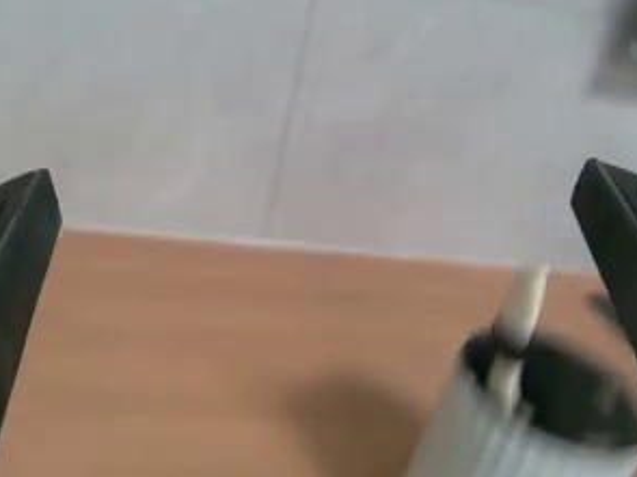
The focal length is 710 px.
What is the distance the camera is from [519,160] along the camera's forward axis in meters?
1.05

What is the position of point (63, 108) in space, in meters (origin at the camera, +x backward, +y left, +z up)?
(-0.860, 0.324, 0.164)

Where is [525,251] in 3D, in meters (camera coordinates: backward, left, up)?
(-1.138, -0.326, -0.021)

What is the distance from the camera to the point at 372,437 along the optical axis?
720mm

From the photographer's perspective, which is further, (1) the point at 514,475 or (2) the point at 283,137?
(2) the point at 283,137

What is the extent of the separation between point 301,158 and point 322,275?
0.537ft

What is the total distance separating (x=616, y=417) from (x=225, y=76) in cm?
59.6

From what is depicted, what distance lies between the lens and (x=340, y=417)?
2.404 ft

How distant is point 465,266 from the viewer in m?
1.09

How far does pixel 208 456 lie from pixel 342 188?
0.48m

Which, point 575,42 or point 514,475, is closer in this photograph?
point 514,475

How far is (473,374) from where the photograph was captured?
1.692 feet

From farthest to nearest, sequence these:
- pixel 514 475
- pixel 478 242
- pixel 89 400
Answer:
pixel 478 242 > pixel 89 400 > pixel 514 475

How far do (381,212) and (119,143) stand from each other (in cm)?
39.1

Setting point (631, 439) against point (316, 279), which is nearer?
point (631, 439)

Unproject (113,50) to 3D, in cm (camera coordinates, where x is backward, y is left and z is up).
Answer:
(-83.5, 25.2, 23.0)

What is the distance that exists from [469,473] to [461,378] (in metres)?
0.07

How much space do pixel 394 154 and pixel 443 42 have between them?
168 mm

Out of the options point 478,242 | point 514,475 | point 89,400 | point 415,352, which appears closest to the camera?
point 514,475

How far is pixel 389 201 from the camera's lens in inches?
40.89

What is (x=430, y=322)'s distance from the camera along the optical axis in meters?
0.93

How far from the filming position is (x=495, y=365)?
0.52 m

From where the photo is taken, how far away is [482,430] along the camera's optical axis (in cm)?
49.5
